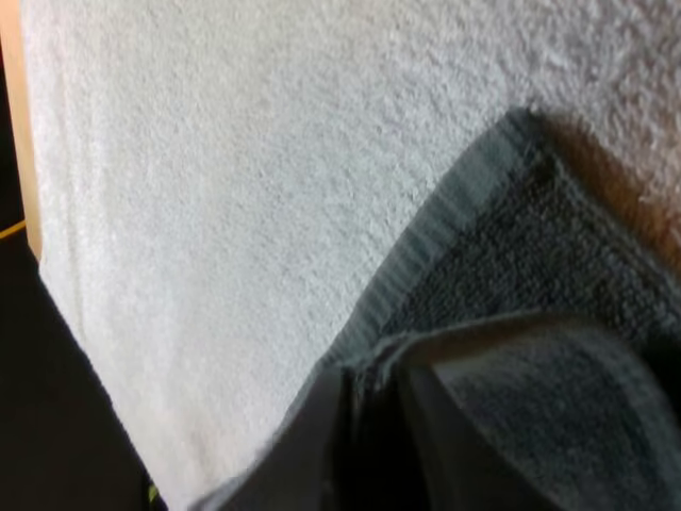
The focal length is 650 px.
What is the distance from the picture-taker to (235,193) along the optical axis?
1.063ft

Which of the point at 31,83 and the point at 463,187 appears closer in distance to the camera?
the point at 463,187

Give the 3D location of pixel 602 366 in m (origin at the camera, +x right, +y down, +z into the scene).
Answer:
(0.072, 0.029, 0.185)

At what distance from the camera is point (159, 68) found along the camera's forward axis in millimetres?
340

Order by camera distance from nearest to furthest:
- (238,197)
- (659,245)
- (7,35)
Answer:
(659,245), (238,197), (7,35)

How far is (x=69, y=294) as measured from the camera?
70.6 centimetres

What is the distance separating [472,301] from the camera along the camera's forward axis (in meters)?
0.217

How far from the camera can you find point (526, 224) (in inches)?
7.47

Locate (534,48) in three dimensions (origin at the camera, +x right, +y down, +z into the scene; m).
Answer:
(0.047, -0.055, 0.164)

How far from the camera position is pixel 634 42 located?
0.474 ft

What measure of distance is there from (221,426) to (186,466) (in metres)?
0.146

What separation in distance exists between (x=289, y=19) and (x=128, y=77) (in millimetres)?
174

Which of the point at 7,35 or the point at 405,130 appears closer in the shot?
the point at 405,130

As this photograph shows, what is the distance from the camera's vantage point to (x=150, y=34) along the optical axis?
0.333 metres

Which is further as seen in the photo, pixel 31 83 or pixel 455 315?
pixel 31 83

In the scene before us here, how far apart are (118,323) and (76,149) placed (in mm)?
171

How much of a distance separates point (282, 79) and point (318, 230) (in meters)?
0.063

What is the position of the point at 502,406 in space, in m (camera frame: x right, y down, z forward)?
(0.048, 0.044, 0.202)

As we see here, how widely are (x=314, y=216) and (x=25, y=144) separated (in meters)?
0.462

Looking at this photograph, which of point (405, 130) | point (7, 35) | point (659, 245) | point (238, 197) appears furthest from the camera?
point (7, 35)

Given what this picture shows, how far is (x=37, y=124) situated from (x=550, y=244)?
507 mm

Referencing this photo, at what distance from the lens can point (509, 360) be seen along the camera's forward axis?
19.8 cm

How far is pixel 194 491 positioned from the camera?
1.980 ft
